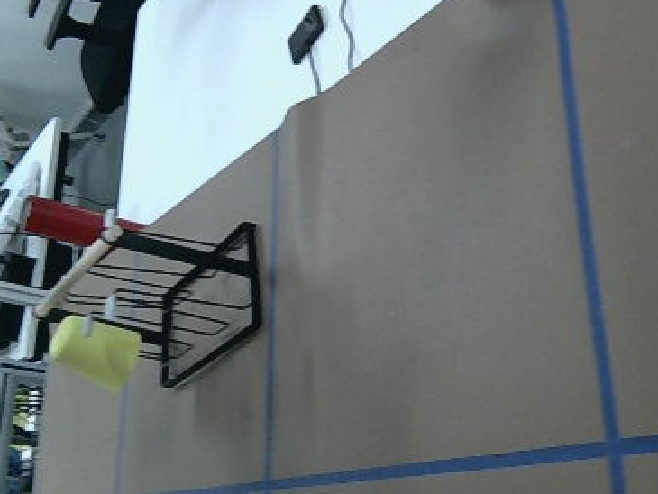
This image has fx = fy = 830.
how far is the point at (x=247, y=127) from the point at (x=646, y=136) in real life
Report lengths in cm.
About 79 centimetres.
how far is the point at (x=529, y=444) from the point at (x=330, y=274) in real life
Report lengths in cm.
About 29 centimetres.
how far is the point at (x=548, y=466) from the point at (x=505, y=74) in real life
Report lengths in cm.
About 30 centimetres.
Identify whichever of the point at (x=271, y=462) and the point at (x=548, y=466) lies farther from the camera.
Probably the point at (x=271, y=462).
